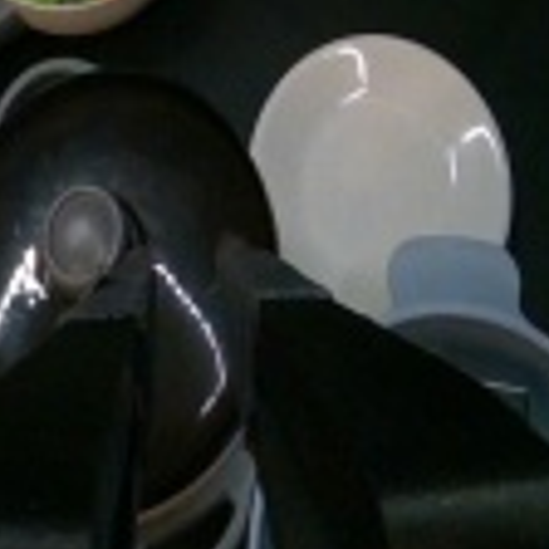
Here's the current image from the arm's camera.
1. The spot at pixel <169, 296> to the spot at pixel <541, 502>, how far?
A: 3.8 cm B: 17.1 cm C: 8.1 cm D: 36.2 cm
B
2. Not the pixel distance, the real one: how far is the spot at pixel <443, 149> from the spot at pixel <208, 208>?
A: 7.4 cm B: 18.9 cm C: 30.4 cm D: 11.8 cm
D
3. Find the distance between the spot at pixel <443, 149> and the camera.
A: 32.6 cm B: 17.0 cm
A
4. Please report the distance between the lens and the spot at pixel <340, 178>.
A: 112.4 cm B: 32.4 cm C: 60.3 cm D: 209.3 cm
B
5. Could you estimate how far the spot at pixel <169, 296> is from the camera?
A: 24.0 cm B: 13.5 cm
A
